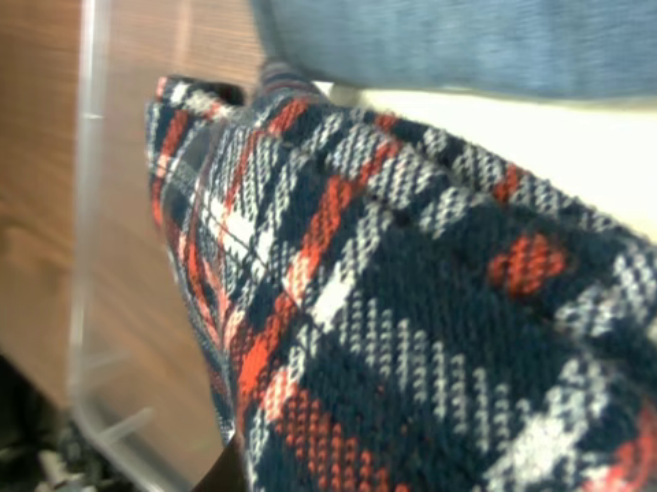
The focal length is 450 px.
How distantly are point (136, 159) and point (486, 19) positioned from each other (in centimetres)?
31.9

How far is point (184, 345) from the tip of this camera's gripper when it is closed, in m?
0.322

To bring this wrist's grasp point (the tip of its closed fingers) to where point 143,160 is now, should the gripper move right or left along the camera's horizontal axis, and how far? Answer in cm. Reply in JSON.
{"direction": "left", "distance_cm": 16.0}

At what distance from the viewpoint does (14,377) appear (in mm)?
2157

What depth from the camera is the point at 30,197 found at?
50.2cm

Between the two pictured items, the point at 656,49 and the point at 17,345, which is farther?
the point at 17,345

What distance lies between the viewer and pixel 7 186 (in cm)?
53.0

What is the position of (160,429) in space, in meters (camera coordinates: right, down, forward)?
(-0.160, 0.176, 0.426)

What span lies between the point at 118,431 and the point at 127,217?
221 mm

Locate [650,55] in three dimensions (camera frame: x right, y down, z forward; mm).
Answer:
(97, -57, 130)

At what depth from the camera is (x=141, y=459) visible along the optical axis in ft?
1.402

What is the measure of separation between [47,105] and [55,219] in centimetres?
11.7

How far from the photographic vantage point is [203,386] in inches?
14.97

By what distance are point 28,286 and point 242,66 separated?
41.4cm

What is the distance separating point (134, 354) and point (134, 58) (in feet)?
0.886

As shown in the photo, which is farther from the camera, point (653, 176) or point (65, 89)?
point (65, 89)

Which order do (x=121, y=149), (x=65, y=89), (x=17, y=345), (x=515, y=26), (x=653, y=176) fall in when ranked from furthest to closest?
(x=17, y=345)
(x=65, y=89)
(x=121, y=149)
(x=653, y=176)
(x=515, y=26)

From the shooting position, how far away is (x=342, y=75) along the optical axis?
22.7 cm

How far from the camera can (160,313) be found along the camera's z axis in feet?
1.305

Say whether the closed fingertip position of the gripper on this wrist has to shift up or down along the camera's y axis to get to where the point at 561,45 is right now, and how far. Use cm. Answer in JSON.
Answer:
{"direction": "up", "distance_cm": 10.2}

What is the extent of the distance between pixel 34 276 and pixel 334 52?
0.480 metres

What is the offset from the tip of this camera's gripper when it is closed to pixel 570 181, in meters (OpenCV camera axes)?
(0.112, -0.065, 0.110)

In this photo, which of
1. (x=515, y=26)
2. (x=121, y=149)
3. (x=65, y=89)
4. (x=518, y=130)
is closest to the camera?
(x=515, y=26)

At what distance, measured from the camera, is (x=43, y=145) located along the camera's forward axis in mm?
472

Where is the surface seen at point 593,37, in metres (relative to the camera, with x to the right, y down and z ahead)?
(0.084, -0.066, 0.138)

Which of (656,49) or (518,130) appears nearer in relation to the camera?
(656,49)

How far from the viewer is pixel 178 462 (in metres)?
0.418
